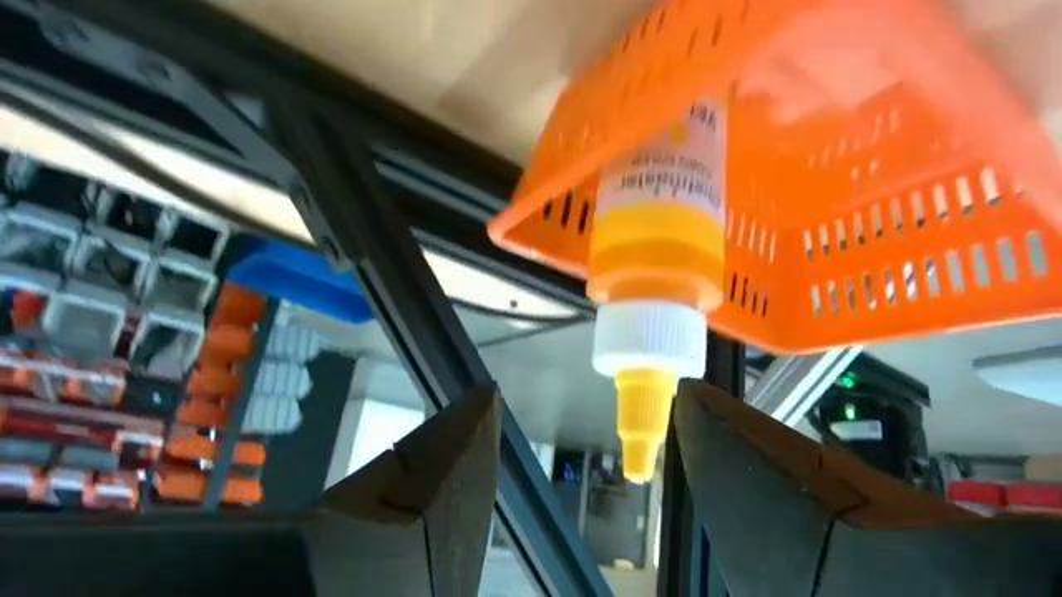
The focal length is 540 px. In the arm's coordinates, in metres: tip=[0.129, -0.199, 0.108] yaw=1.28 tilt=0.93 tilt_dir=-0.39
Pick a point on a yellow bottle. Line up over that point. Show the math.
Yellow bottle: pixel (656, 249)
Spot straight below the gripper: (613, 141)
Error right in the picture ≈ 0.015 m
Error up in the picture ≈ -0.015 m
Picture right, in the arm's axes = (cos(yaw), sin(yaw)) = (cos(1.28), sin(1.28)) = (0.287, 0.958)
Picture up, in the arm's axes = (-sin(yaw), cos(yaw)) = (-0.958, 0.287)
Move = error right × picture right + error up × picture up = 0.015 × (0.287, 0.958) + (-0.015) × (-0.958, 0.287) = (0.019, 0.010) m
Goal = tip + move = (0.129, -0.199) + (0.019, 0.010) = (0.148, -0.189) m
Length of the move = √(0.019² + 0.010²) = 0.021 m
Lined up to begin with (within 0.02 m)? 0.021 ≥ 0.02, so no
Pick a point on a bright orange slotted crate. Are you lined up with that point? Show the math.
Bright orange slotted crate: pixel (863, 199)
Spot straight below the gripper: (613, 141)
Error right in the picture ≈ 0.108 m
Error up in the picture ≈ -0.081 m
Picture right, in the arm's axes = (cos(yaw), sin(yaw)) = (cos(1.28), sin(1.28)) = (0.287, 0.958)
Picture up, in the arm's axes = (-sin(yaw), cos(yaw)) = (-0.958, 0.287)
Move = error right × picture right + error up × picture up = 0.108 × (0.287, 0.958) + (-0.081) × (-0.958, 0.287) = (0.109, 0.080) m
Goal = tip + move = (0.129, -0.199) + (0.109, 0.080) = (0.238, -0.119) m
Length of the move = √(0.109² + 0.080²) = 0.135 m
Lined up (within 0.02 m)? 0.135 ≥ 0.02, so no
